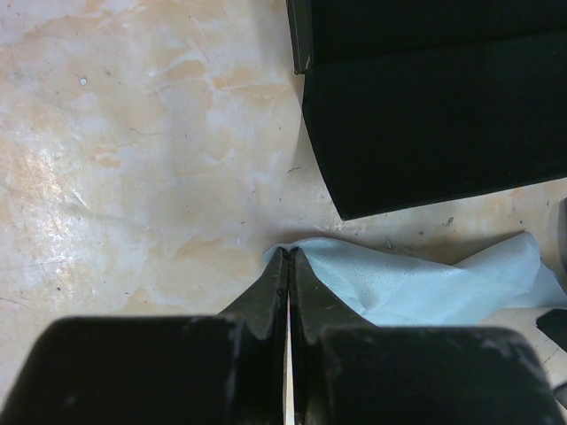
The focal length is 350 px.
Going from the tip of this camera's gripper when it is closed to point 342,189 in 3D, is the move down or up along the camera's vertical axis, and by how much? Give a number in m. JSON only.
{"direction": "up", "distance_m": 0.028}

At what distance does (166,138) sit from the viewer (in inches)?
5.21

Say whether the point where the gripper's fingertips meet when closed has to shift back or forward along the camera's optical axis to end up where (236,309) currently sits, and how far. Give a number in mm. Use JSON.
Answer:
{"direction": "back", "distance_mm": 64}

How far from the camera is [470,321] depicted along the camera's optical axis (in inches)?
6.94

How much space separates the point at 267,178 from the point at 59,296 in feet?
0.318

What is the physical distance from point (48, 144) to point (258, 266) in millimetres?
93

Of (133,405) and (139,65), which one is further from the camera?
(139,65)

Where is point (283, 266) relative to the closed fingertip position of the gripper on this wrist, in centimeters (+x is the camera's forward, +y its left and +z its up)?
(-2.6, 0.3, 0.0)

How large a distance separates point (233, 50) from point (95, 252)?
3.77 inches

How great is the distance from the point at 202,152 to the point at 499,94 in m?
0.124

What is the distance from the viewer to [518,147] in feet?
0.436

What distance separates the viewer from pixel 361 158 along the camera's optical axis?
5.13 inches

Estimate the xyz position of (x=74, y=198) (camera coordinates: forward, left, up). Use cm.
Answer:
(13.1, 8.2, 0.5)

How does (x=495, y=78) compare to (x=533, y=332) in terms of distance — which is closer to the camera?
(x=495, y=78)

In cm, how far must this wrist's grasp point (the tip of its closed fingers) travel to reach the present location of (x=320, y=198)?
2.8

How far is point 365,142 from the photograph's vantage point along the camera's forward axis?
0.439 ft

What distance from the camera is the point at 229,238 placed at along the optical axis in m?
0.147

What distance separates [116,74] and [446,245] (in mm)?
160

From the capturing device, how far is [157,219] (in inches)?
5.47

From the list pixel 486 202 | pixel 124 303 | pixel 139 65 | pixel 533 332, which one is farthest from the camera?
pixel 533 332

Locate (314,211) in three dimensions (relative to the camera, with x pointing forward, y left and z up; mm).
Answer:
(151, -11, 1)

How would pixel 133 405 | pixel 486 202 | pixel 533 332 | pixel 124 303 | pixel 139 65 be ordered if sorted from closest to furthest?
pixel 133 405 → pixel 139 65 → pixel 124 303 → pixel 486 202 → pixel 533 332

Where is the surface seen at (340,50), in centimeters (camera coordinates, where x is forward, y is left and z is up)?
(13.0, -2.0, 6.2)

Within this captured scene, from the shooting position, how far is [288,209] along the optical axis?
0.149 m

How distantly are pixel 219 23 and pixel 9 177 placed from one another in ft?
0.313

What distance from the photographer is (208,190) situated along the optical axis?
0.460 ft

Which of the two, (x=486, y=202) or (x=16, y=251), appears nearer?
(x=16, y=251)
